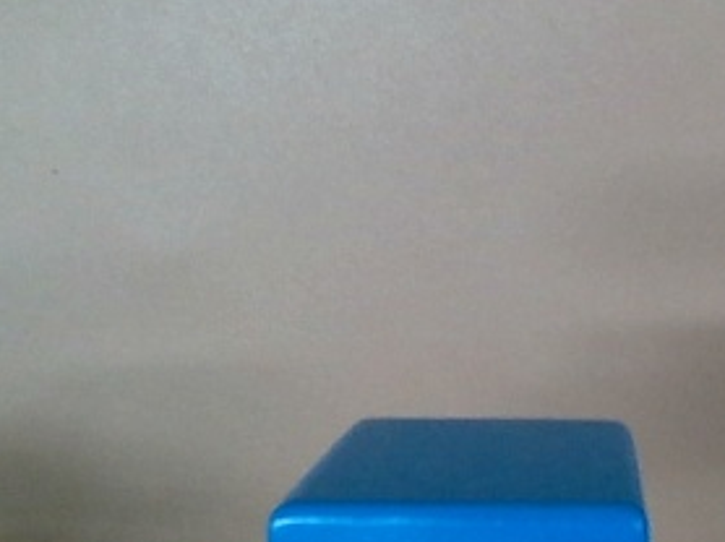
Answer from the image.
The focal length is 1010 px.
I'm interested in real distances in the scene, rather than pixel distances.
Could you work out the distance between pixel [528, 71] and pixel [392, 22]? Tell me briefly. Looks like 5.1 cm.
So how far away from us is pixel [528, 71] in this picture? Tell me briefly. 34.5 cm.
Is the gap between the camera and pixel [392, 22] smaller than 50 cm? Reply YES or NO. YES
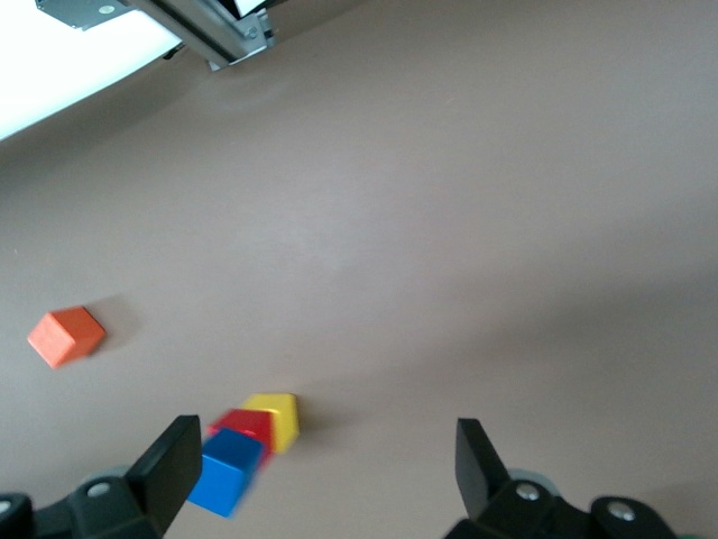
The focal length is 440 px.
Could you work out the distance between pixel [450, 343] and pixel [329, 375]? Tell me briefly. Looks like 14.3 cm.
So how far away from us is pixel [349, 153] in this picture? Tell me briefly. 47.2 cm.
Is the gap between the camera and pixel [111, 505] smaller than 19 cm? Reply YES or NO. YES
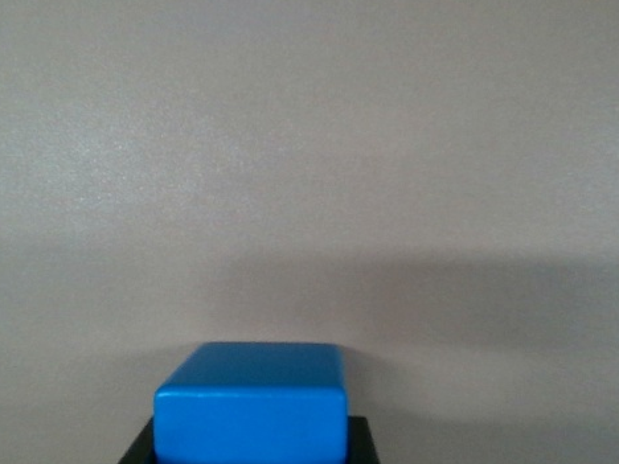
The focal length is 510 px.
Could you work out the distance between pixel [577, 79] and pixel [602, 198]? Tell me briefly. Looks like 3.9 cm.
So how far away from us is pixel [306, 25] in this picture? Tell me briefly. 17.2 cm.
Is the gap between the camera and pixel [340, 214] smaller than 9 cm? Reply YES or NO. NO
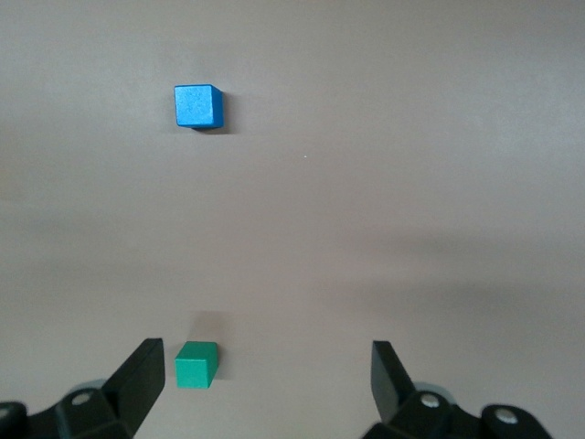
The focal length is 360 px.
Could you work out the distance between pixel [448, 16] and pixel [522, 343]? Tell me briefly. Looks like 47.8 cm.
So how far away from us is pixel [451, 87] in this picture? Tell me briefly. 46.7 cm.
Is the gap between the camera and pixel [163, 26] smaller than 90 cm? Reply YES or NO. YES
